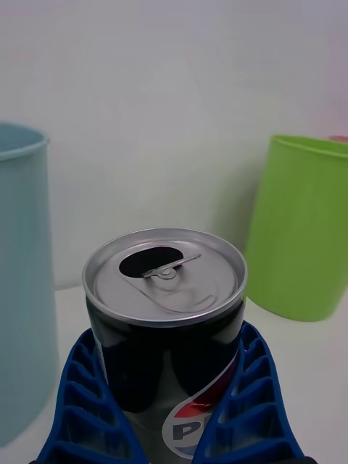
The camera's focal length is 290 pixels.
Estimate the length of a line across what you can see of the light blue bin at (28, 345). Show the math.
Physical span: about 23.7 cm
Opposite edges: (28, 128), (28, 423)
Span in pixels = 423 - 128 = 295 px
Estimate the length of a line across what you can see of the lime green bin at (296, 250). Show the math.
Physical span: about 25.6 cm
Opposite edges: (296, 136), (296, 319)
Span in pixels = 319 - 136 = 183 px
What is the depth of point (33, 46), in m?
0.265
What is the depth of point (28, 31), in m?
0.259
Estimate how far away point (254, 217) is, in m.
0.400
